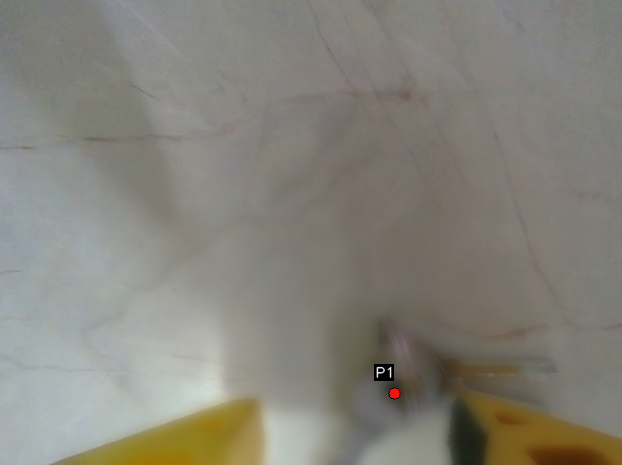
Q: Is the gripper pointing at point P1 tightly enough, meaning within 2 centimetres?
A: yes
